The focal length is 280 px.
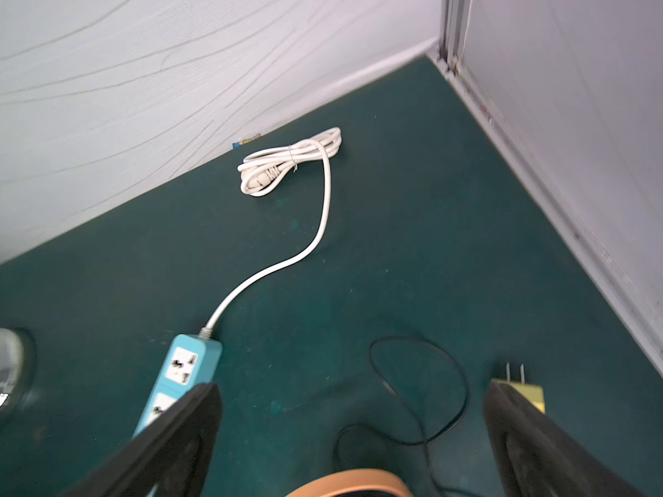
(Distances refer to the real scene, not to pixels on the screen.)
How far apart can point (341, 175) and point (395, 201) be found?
93 millimetres

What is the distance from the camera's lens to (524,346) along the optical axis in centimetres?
29.4

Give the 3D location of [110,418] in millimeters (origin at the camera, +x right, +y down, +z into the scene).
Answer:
(-287, 207, 376)

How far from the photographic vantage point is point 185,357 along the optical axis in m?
0.358

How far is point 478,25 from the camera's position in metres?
0.409

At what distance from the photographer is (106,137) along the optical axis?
44.3 centimetres

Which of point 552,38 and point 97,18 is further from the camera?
point 97,18

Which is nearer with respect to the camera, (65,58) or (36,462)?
(65,58)

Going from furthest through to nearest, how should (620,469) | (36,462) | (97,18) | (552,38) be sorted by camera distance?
(36,462) > (97,18) > (552,38) > (620,469)

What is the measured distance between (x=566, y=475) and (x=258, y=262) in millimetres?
383

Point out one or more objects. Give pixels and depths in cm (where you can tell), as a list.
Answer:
- power strip [185, 365]: 35.5 cm
- orange fan [344, 481]

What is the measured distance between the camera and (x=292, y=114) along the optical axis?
497mm

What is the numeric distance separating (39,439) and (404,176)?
0.600 m

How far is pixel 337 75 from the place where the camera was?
18.29 inches

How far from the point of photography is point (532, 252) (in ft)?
1.070

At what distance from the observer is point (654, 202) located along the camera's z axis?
0.253m

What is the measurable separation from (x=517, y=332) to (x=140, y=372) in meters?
0.478

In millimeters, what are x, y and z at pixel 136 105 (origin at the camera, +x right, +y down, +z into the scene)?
(-286, -196, 418)
